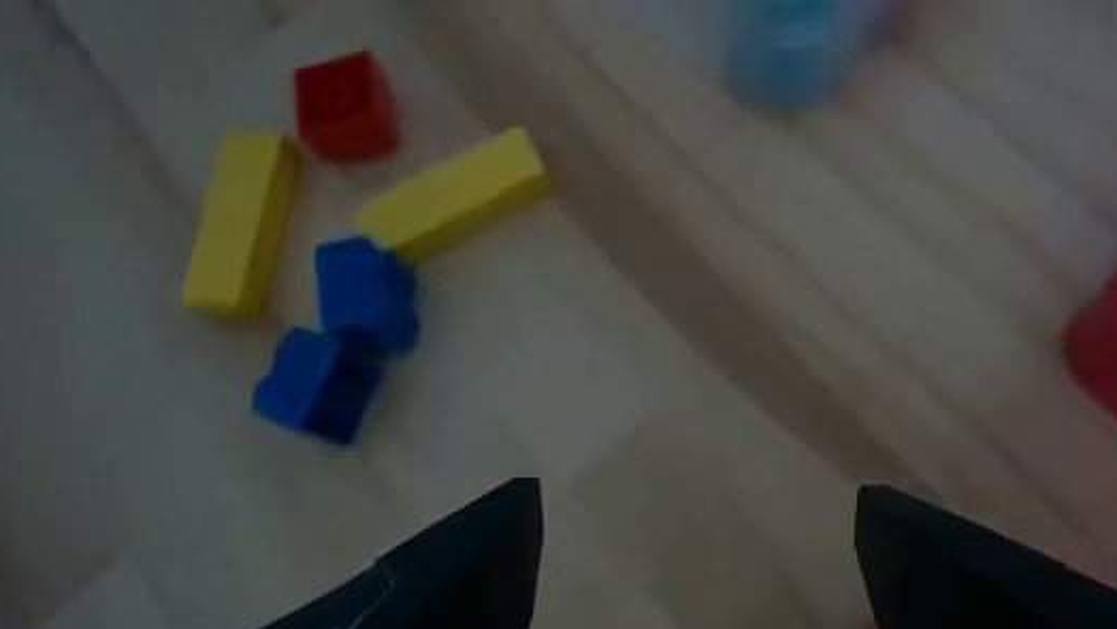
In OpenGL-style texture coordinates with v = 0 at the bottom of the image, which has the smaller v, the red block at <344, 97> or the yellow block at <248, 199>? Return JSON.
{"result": "the yellow block"}
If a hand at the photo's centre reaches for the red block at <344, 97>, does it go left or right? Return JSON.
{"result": "left"}
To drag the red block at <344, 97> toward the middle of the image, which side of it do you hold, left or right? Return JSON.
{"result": "right"}
